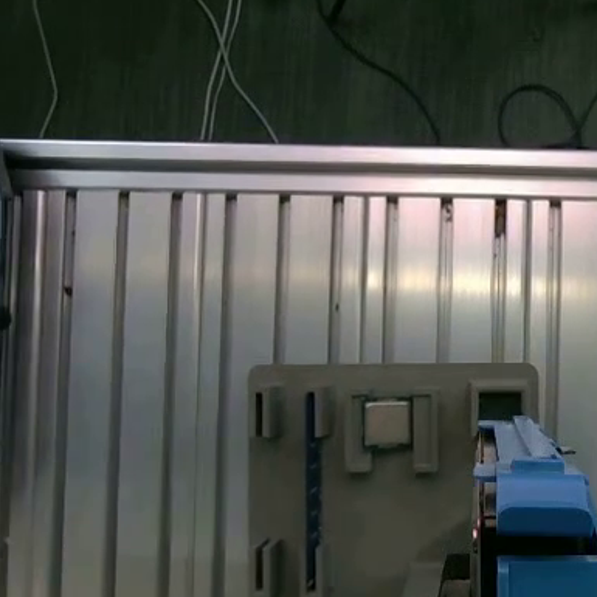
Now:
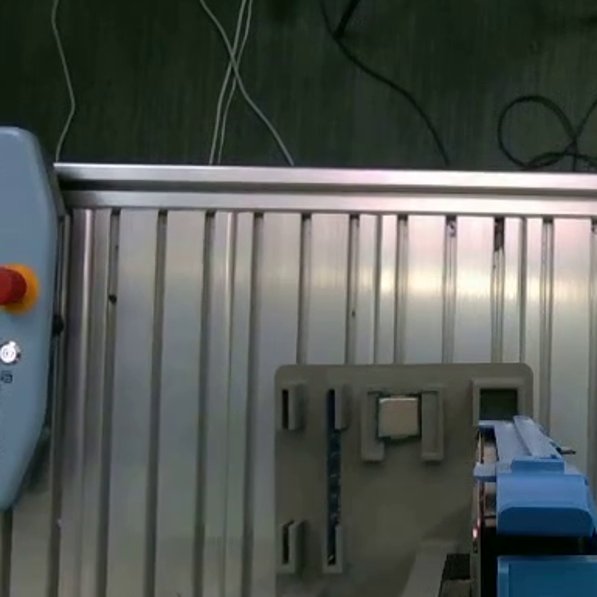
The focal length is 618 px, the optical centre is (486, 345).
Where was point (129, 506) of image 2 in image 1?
[86, 523]
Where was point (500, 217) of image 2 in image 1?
[501, 200]
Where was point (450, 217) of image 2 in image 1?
[445, 200]
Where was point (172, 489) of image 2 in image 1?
[135, 504]
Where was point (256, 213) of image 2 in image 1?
[229, 194]
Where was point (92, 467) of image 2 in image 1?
[44, 479]
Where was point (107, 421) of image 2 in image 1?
[62, 427]
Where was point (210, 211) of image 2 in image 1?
[177, 193]
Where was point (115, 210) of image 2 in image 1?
[70, 191]
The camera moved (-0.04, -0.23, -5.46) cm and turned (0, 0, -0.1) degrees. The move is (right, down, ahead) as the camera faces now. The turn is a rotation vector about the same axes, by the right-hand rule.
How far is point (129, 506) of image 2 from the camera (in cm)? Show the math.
Match in image 1: (86, 523)
Lens distortion: too large to triangulate
Estimated depth ≈ 50.0 cm
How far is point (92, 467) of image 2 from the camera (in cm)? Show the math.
Match in image 1: (44, 479)
Lens distortion: too large to triangulate
Estimated depth ≈ 50.1 cm
